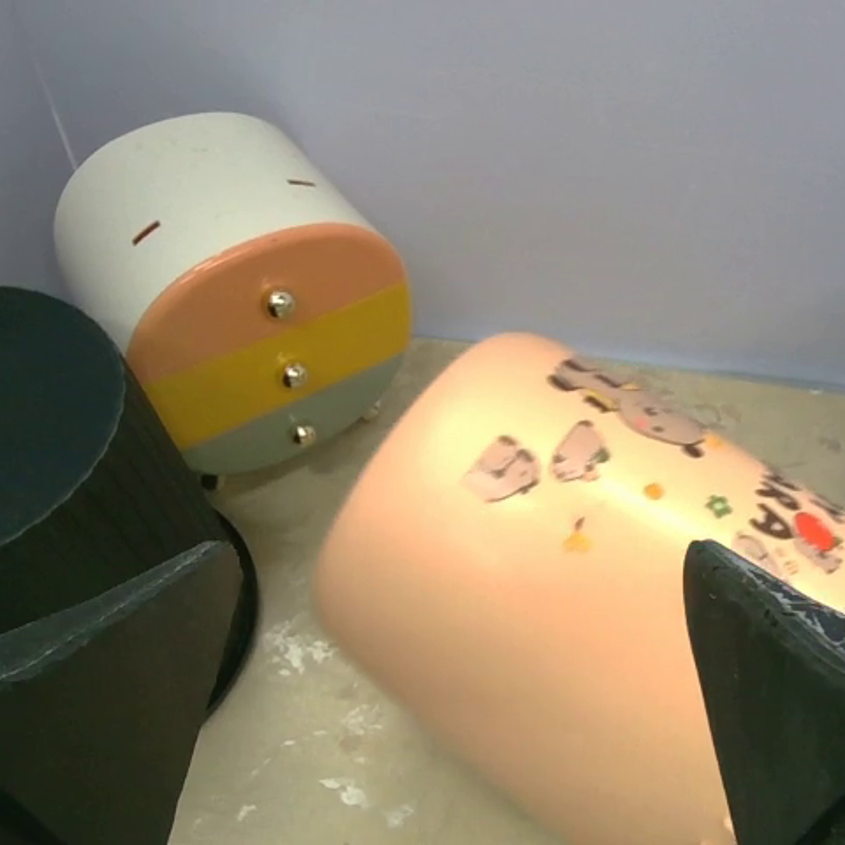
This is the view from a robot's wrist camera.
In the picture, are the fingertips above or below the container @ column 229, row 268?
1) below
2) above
1
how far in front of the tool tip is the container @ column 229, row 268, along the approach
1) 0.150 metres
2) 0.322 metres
2
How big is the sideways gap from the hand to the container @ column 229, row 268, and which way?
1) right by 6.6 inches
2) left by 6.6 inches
2
